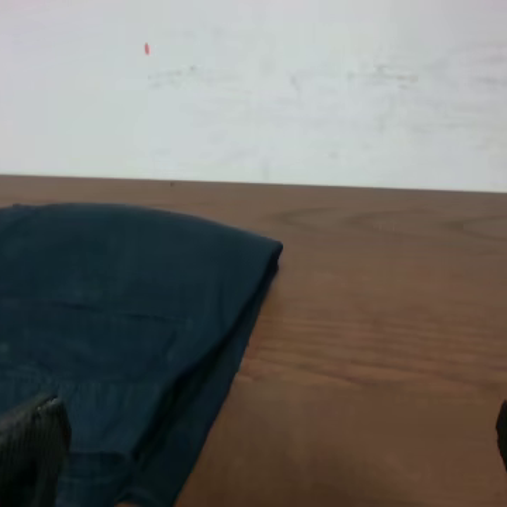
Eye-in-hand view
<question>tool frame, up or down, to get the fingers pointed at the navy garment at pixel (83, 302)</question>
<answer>Down.</answer>
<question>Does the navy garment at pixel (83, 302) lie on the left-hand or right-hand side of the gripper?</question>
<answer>Left.</answer>
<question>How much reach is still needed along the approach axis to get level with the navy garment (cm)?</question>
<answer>20.0 centimeters.</answer>
